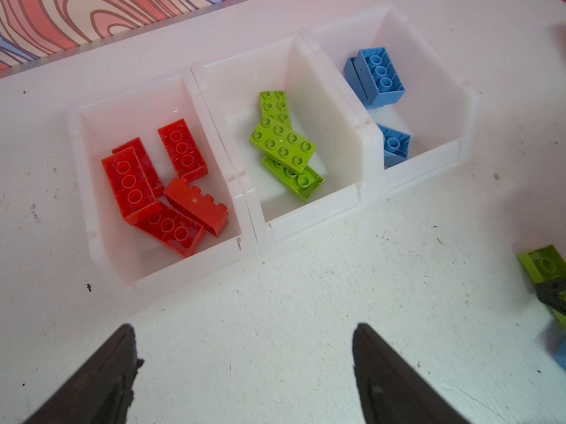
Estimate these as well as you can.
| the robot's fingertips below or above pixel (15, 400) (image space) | above |
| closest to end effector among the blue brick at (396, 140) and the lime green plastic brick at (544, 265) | blue brick |
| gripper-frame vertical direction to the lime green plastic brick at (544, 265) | down |
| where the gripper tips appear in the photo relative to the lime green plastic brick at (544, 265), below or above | below |
